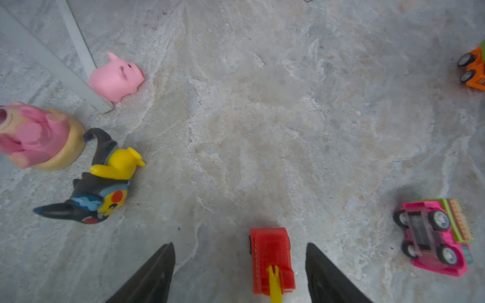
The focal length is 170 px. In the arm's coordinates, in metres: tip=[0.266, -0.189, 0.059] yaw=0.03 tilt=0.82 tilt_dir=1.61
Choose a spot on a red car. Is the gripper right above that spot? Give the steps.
Red car: pixel (268, 240)
Going straight down, the gripper lands at: (237, 243)
Offset right in the picture: about 0.023 m
Offset up in the picture: about 0.004 m
Picture right, in the arm's axes = (cos(yaw), sin(yaw)) = (cos(0.03), sin(0.03)) = (1.000, 0.030)
Picture up, in the arm's axes = (-sin(yaw), cos(yaw)) = (-0.030, 1.000)
Move = offset right * picture right + offset up * picture up = 0.023 * (1.000, 0.030) + 0.004 * (-0.030, 1.000) = (0.023, 0.005) m
Target = tip + move = (0.266, -0.189) + (0.023, 0.005) = (0.289, -0.184) m
Distance to move = sqrt(0.023^2 + 0.005^2) = 0.024 m
Lined up (within 0.02 m)? 0.024 >= 0.02, so no
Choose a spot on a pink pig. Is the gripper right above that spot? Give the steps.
Pink pig: pixel (115, 80)
Going straight down, the gripper lands at: (237, 243)
Offset right in the picture: about -0.116 m
Offset up in the picture: about 0.136 m
Picture right, in the arm's axes = (cos(yaw), sin(yaw)) = (cos(0.03), sin(0.03)) = (1.000, 0.030)
Picture up, in the arm's axes = (-sin(yaw), cos(yaw)) = (-0.030, 1.000)
Move = offset right * picture right + offset up * picture up = -0.116 * (1.000, 0.030) + 0.136 * (-0.030, 1.000) = (-0.120, 0.133) m
Target = tip + move = (0.266, -0.189) + (-0.120, 0.133) = (0.146, -0.056) m
Distance to move = sqrt((-0.120)^2 + 0.133^2) = 0.179 m
Lined up (within 0.02 m)? 0.179 >= 0.02, so no
